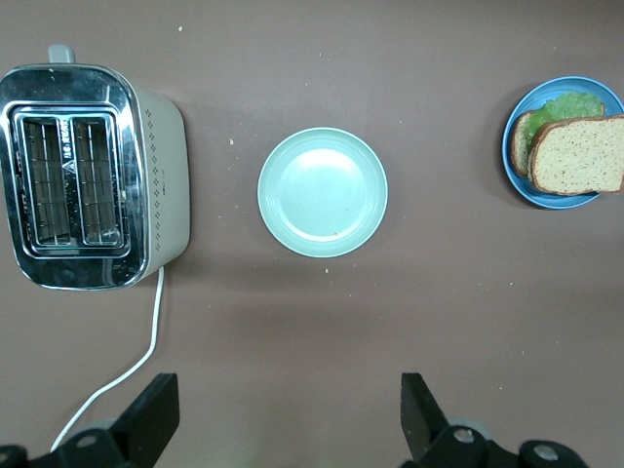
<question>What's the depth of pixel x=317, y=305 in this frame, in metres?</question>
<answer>0.631 metres.</answer>
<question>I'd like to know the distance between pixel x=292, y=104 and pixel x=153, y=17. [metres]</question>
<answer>I'd say 0.238 metres.</answer>
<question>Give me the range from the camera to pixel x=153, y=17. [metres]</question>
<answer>Depth: 0.549 metres.</answer>
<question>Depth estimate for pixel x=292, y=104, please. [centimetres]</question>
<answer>Roughly 57.6 centimetres from the viewpoint.</answer>
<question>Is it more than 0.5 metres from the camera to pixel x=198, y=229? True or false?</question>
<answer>true</answer>
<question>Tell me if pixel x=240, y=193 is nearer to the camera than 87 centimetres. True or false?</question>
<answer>true</answer>
